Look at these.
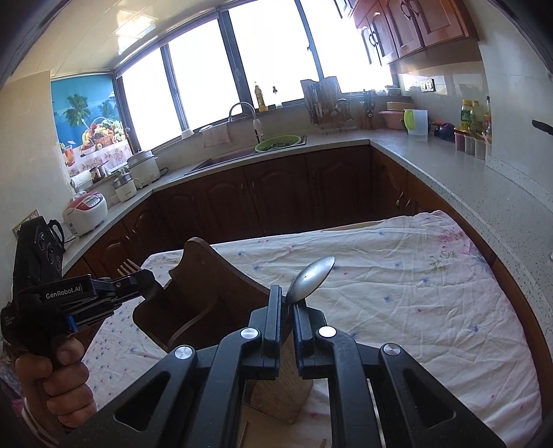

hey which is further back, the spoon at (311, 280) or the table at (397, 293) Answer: The table.
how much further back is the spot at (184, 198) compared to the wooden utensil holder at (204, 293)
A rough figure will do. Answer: ~44 inches.
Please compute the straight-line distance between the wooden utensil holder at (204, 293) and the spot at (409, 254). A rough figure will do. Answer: ~13 inches.
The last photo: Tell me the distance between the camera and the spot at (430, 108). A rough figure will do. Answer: ~37 inches.
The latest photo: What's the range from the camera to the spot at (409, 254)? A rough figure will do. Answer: ~13 inches.
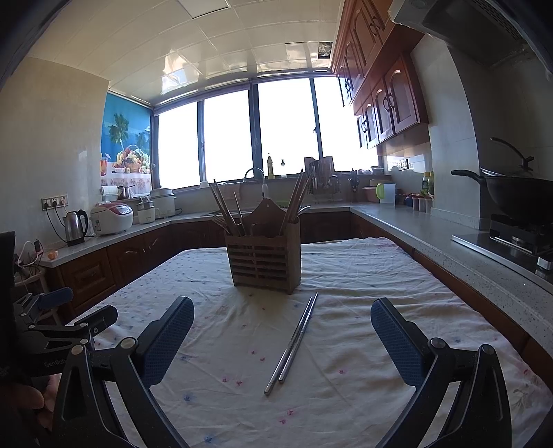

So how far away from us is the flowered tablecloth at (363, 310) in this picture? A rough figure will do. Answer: ~12 inches.
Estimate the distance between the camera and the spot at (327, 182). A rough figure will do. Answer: ~68 inches.
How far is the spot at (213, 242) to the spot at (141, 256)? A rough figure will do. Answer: ~22 inches.
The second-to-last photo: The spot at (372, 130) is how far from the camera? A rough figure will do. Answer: ~46 inches.
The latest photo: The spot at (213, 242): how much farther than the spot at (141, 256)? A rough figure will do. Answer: ~14 inches.
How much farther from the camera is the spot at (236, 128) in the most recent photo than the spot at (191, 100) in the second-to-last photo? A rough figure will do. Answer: 22 inches.
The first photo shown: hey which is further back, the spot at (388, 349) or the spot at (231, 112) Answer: The spot at (231, 112).
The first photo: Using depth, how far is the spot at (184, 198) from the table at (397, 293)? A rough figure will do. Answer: ~53 inches.
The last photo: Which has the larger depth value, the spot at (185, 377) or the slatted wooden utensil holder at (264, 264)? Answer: The slatted wooden utensil holder at (264, 264).
